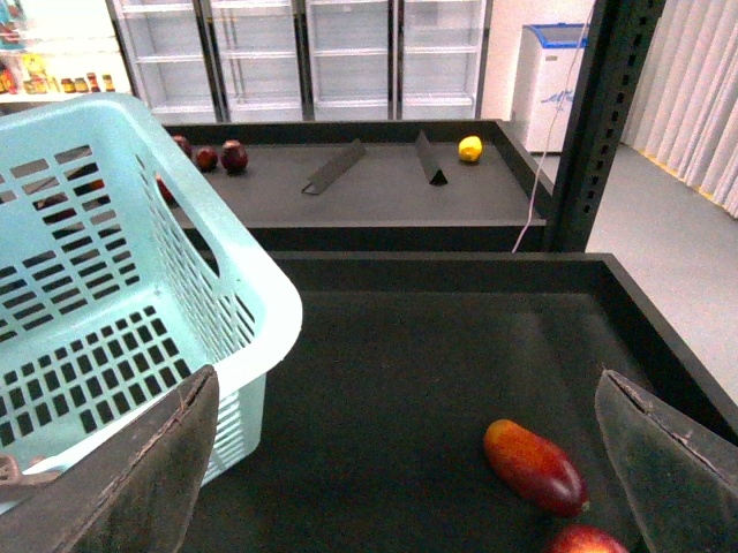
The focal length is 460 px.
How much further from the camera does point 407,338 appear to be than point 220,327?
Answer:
36.9 centimeters
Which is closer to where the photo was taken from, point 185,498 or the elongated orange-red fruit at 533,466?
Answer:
point 185,498
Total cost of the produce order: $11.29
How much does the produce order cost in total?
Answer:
The produce order costs $11.29 in total.
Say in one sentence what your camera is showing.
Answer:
A pale aqua plastic basket and some reddish produce sit on a dark display counter in what looks like a shop.
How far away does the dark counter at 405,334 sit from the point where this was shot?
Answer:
72.2 centimeters
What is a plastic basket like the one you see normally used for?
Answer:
Holding and carrying items
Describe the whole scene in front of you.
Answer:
A slotted pale aqua basket stands on the left of a black display surface, with an elongated orange-red item and another red one lying on the right, between the dark gripper fingers at the edges. Behind it is another dark display with a few dark red items and a yellow one. Empty white shelves behind glass doors, a white chest-like unit with a blue top and a shelf of small jars are in the background.
